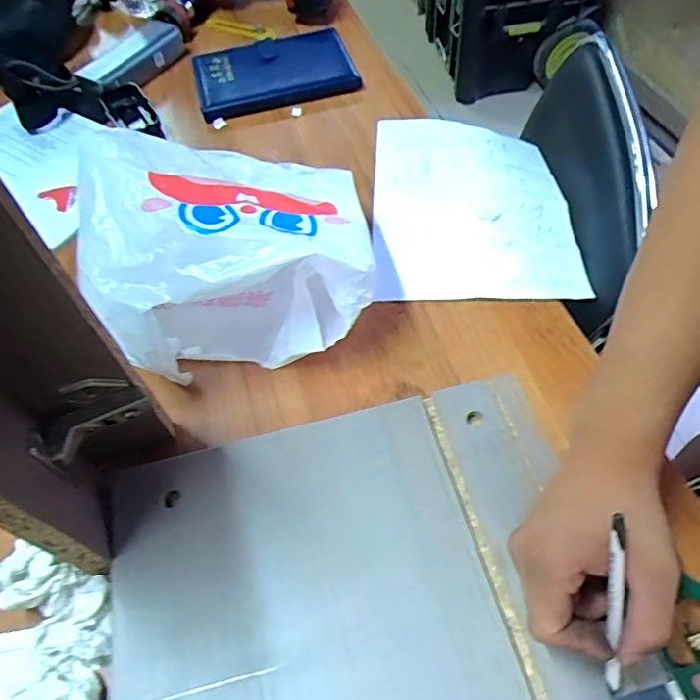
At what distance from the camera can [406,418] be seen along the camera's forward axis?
43.4 cm

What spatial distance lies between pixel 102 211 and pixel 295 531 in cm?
28.0

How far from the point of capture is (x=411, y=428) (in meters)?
0.428

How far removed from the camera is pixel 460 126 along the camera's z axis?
0.674 meters

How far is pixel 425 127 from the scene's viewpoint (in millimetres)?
665

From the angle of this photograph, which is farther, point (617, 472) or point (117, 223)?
point (117, 223)

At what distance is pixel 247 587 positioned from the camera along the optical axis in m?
0.375

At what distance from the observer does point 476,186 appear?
24.34 inches

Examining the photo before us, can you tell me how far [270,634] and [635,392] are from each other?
0.895 ft

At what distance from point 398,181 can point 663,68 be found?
1.561 metres

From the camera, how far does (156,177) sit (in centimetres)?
42.8

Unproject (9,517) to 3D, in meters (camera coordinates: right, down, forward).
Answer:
(-0.186, 0.091, 0.302)

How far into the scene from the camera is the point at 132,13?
875 millimetres

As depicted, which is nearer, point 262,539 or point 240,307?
point 262,539

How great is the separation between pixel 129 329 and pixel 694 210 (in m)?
0.378

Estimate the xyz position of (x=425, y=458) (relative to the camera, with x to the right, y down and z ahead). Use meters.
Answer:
(0.057, 0.081, 0.415)

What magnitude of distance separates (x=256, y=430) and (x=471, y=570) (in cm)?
20.5

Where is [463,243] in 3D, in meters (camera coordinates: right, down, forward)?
(0.115, -0.108, 0.564)

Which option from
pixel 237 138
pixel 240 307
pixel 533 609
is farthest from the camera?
pixel 237 138

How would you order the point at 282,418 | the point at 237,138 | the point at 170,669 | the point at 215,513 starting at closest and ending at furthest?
the point at 170,669
the point at 215,513
the point at 282,418
the point at 237,138

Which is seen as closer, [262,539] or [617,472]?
[617,472]

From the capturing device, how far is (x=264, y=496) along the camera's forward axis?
1.333 ft

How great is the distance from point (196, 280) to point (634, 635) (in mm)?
354
